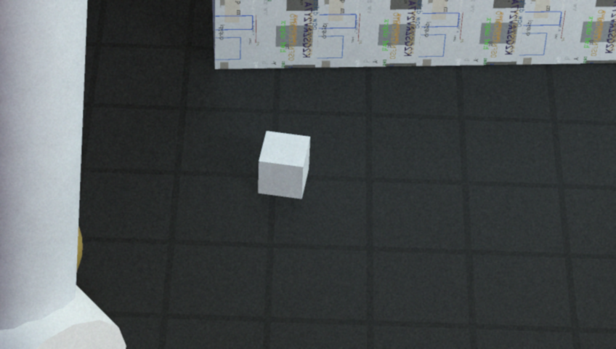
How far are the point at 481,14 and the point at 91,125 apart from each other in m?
0.23

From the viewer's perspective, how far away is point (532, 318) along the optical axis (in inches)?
41.94

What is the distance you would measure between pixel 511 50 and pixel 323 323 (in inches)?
9.07

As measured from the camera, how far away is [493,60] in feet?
3.95

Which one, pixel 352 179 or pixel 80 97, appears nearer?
pixel 80 97

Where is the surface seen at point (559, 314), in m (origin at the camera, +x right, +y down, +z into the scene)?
(0.129, 0.072, 1.068)

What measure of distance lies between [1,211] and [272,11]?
0.38m

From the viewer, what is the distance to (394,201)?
1.12m

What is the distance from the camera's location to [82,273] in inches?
42.43

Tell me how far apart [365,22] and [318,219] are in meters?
0.13

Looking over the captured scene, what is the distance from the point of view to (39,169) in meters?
0.81

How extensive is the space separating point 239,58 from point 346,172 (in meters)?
0.10

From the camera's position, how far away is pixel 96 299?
106.5 cm

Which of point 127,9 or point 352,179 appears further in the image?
point 127,9

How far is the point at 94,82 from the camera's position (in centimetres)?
118.4

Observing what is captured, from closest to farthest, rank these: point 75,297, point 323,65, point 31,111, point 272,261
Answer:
point 31,111 < point 75,297 < point 272,261 < point 323,65

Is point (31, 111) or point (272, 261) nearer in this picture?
point (31, 111)

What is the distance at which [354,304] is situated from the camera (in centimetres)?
106.8

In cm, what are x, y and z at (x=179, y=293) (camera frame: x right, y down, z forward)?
(-6.6, 6.1, 107.0)

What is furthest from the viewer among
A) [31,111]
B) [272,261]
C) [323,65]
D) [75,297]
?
[323,65]

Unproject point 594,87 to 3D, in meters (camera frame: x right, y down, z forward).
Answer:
(0.164, -0.050, 1.195)

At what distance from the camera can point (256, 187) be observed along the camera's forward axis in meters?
1.13
